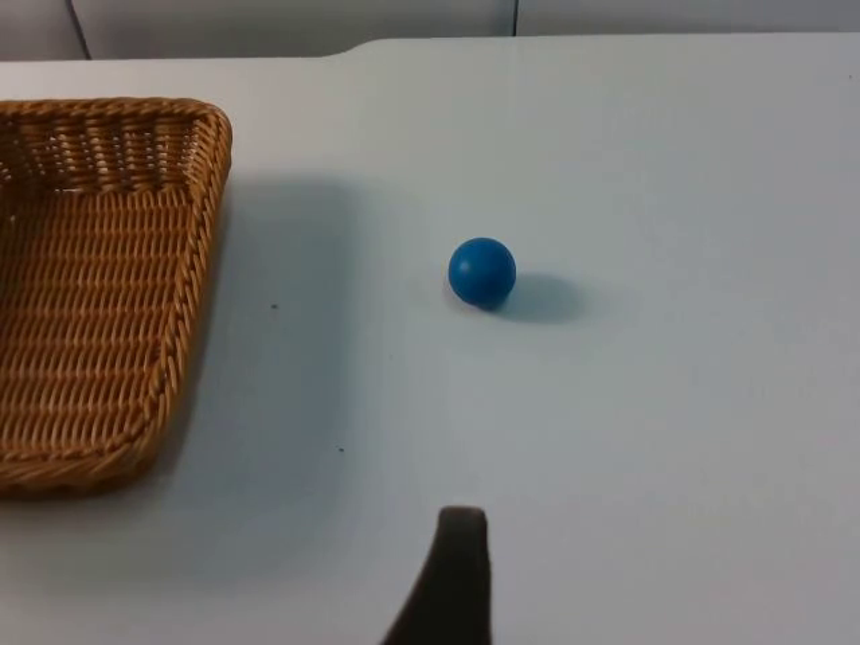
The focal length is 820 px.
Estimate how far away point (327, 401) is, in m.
0.480
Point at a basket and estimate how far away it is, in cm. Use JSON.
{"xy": [112, 182], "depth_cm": 57.7}
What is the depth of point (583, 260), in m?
0.555
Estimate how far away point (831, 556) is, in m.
0.412
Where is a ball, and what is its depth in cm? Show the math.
Position in the image: (481, 268)
Opposite edges: (458, 248), (507, 296)
Apparent size = sqrt((507 - 458)^2 + (296 - 248)^2) = 69 px
True size ≈ 4.3 cm
Depth = focal length * true size / apparent size = 820 * 4.3 / 69 = 51.1 cm
